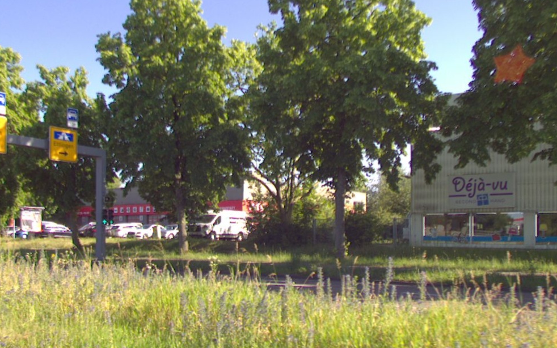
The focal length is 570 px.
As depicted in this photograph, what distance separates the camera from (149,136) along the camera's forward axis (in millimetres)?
29975

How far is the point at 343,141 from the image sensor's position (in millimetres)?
26831

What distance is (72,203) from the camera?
37546 millimetres

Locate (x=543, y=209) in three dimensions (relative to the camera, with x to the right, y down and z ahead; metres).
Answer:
(13.63, 1.84, 30.24)

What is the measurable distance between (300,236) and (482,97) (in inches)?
621

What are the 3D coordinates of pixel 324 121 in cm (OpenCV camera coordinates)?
(200, -227, 2589)

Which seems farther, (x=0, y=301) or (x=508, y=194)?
(x=508, y=194)

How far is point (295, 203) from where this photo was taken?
37.5m

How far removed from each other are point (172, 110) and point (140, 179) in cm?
779

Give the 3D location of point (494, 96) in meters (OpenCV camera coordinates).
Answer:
(8.25, -2.85, 22.77)

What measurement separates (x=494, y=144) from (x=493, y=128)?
109 inches

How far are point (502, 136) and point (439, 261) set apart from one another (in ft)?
26.6

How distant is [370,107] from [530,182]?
13490 mm

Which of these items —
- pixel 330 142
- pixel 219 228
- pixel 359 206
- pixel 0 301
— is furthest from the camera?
pixel 219 228

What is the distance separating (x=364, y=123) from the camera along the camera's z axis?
87.9 ft

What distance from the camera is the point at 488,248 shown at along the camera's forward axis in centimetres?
3152

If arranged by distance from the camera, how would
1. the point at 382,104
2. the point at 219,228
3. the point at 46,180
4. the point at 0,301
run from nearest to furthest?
the point at 0,301, the point at 382,104, the point at 46,180, the point at 219,228

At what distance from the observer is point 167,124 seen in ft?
102

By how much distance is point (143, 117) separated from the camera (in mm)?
30390

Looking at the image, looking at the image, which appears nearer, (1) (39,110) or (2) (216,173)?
(2) (216,173)

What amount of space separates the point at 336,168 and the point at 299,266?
575 centimetres

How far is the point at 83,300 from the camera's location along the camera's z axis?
7.62m
